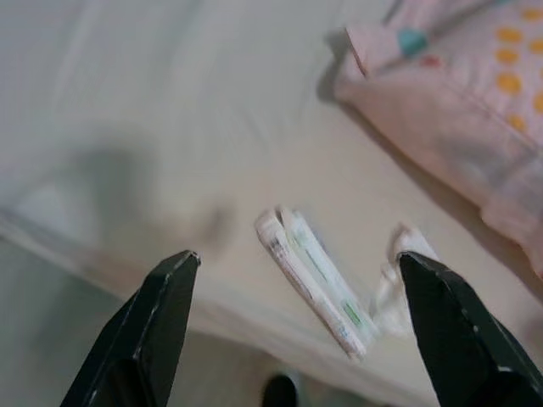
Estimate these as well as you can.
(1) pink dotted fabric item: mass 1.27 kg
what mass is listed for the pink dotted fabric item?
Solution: 1.27 kg
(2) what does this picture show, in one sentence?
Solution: A wrist camera view of a black two-finger gripper above a pale cloth surface with a slim white packet, a crumpled white item and some pink patterned fabric.
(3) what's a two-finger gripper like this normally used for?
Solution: It's used to grasp and pick up objects.
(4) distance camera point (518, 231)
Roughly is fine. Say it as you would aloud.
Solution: twenty-nine centimetres
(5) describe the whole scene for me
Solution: Two black gripper fingers reach in from the bottom edge over a surface covered with a pale sheet. A slim white packet with green and red markings lies between them, with a crumpled white item to its right. A pink fabric item with yellow dots sits in the upper right corner.
